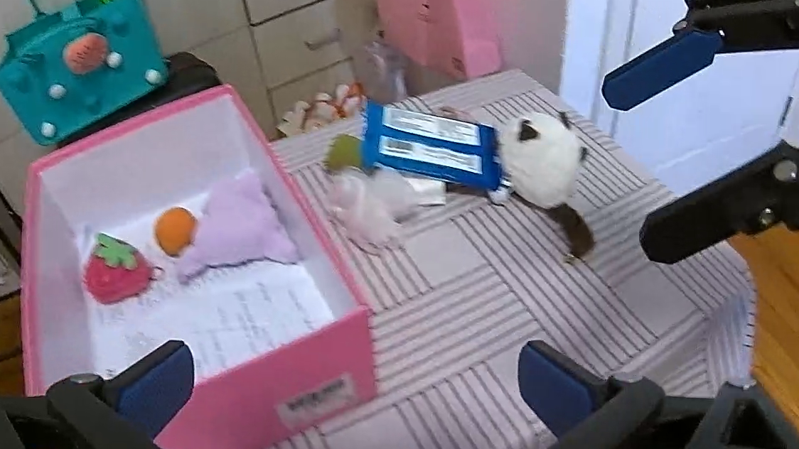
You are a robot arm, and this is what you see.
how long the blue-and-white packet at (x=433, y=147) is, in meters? 0.129 m, roughly.
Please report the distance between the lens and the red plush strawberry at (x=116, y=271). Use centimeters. Around 41.9 cm.
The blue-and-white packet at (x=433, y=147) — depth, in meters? I'd say 0.474 m.
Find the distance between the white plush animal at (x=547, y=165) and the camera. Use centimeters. I'd say 43.4 cm.
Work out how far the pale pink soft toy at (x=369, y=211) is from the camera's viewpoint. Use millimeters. Looks like 435 mm.
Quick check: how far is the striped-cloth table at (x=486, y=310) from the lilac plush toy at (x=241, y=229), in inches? ~8.3 in
